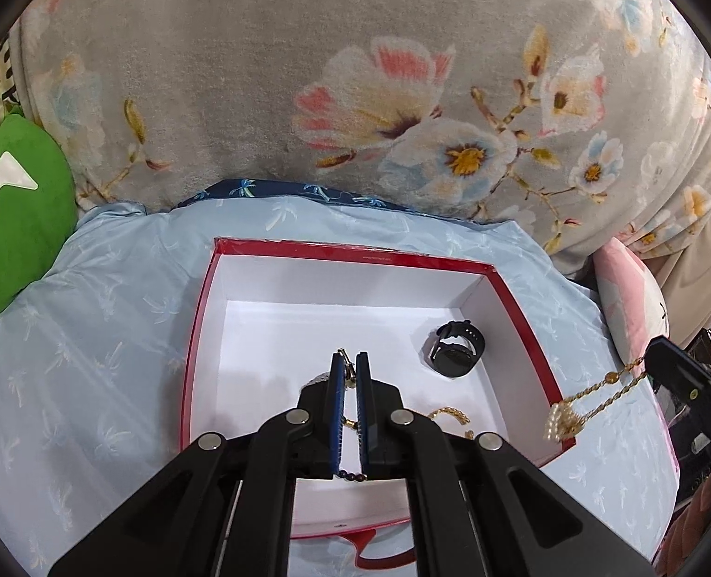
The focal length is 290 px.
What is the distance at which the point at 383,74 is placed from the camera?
0.259 m

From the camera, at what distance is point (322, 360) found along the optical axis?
0.948ft

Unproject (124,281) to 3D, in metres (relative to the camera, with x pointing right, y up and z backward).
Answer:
(-0.277, 0.008, -0.261)

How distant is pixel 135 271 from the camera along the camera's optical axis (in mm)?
273

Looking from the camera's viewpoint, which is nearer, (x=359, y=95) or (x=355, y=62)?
(x=355, y=62)

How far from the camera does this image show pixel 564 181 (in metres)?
0.411

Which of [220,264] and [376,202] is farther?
[376,202]

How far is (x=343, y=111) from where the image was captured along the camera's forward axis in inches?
11.88

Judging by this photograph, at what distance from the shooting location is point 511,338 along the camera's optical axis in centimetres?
29.8

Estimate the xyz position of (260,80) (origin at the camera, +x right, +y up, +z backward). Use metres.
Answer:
(-0.106, 0.236, -0.247)

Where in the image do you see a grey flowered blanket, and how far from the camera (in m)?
(349, 102), 0.291 m

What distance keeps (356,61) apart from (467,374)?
1.280 ft

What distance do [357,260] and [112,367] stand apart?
287 millimetres

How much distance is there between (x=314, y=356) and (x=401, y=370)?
0.097 m

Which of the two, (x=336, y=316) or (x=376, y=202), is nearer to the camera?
(x=336, y=316)

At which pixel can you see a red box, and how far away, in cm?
(525, 328), 28.0 cm

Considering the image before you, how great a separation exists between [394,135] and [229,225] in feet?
0.814

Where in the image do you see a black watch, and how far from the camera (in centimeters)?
(456,351), 29.3 centimeters

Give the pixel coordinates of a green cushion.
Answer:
(20, 208)

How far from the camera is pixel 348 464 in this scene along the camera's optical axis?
0.220 metres

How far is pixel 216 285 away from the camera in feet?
0.801
